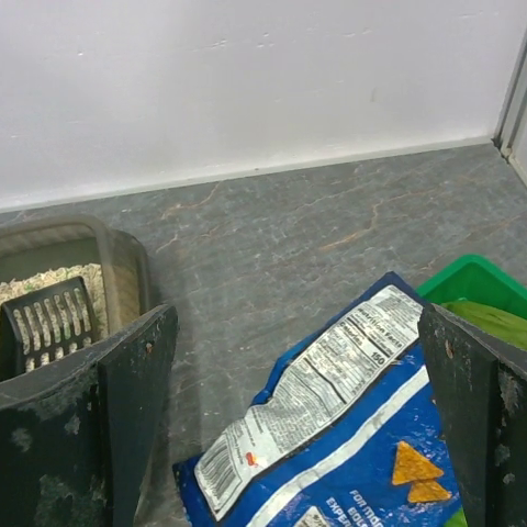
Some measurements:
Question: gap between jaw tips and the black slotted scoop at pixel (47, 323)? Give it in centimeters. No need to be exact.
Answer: 45 centimetres

